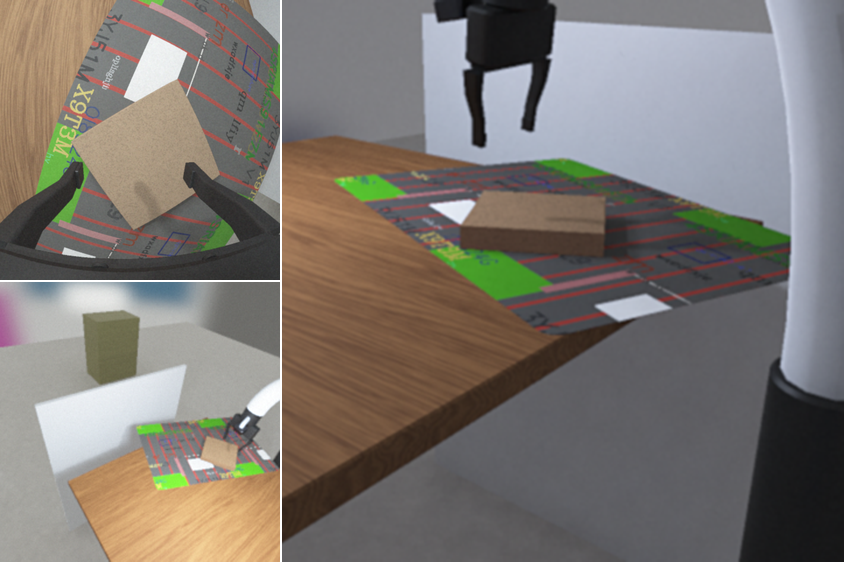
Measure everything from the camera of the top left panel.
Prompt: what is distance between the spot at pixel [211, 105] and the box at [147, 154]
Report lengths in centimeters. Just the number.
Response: 13.9

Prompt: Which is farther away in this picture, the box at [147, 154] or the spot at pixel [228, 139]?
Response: spot at pixel [228, 139]

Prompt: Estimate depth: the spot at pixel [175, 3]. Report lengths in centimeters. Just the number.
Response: 22.6

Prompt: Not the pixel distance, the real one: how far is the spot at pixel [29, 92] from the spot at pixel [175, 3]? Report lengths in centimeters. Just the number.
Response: 28.0

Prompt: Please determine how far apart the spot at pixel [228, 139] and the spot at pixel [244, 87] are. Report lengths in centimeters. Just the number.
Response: 10.5

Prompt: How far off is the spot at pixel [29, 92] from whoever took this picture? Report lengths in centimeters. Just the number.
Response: 20.6

